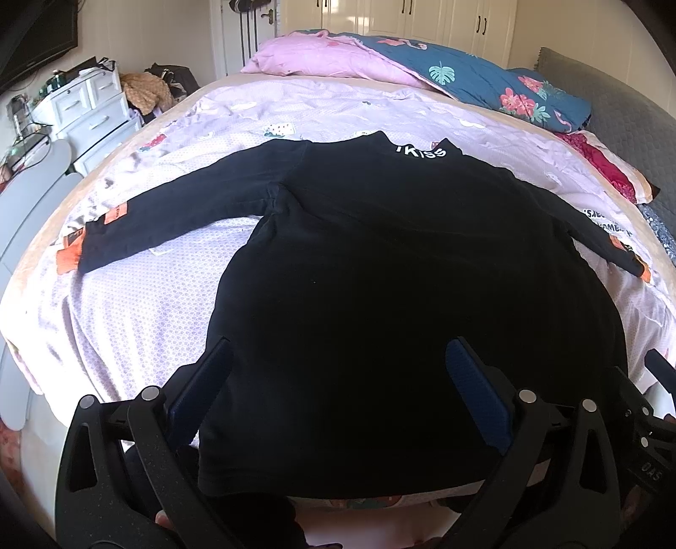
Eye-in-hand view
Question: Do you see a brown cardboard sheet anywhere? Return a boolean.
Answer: false

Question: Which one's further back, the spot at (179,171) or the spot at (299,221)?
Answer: spot at (179,171)

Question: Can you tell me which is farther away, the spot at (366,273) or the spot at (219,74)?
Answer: spot at (219,74)

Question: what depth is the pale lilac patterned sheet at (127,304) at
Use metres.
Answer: 0.183

